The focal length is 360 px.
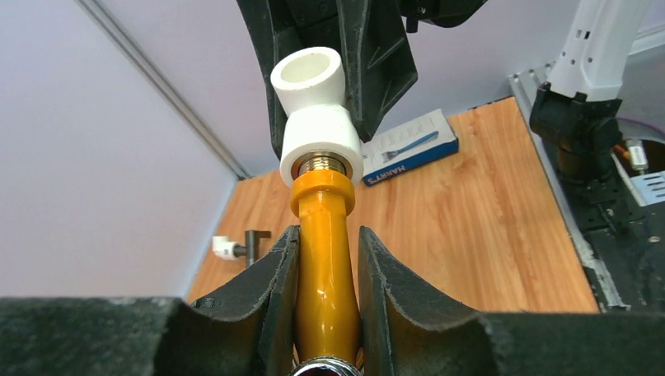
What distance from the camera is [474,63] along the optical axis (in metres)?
0.730

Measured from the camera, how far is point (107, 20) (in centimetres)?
75.5

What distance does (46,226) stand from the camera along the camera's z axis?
580mm

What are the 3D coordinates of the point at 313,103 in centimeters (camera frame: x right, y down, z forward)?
(-0.9, -3.8, 16.1)

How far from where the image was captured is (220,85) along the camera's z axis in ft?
2.779

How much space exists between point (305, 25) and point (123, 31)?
758 mm

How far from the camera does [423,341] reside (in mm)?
51

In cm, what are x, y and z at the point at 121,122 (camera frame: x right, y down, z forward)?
(-44.5, -13.9, 74.9)

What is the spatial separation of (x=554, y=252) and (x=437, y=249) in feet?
0.507

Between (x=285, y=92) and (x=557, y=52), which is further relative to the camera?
(x=557, y=52)

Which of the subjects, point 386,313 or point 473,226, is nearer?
point 386,313

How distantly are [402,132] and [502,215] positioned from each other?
0.280m

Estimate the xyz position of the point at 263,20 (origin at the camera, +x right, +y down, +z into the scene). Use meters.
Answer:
(-0.039, -0.093, 0.198)

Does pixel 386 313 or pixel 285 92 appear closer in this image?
pixel 386 313

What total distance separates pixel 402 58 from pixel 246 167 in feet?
2.858

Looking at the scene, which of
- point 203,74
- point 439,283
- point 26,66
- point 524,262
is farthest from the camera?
point 203,74

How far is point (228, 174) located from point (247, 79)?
0.297m

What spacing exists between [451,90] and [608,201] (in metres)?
0.407

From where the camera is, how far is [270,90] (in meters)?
0.186

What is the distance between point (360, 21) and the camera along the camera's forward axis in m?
0.173

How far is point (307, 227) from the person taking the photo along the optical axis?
13.3cm

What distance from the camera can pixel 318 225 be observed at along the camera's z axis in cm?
13.1

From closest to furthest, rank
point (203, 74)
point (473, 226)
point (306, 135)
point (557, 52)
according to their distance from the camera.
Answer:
point (306, 135) → point (473, 226) → point (557, 52) → point (203, 74)
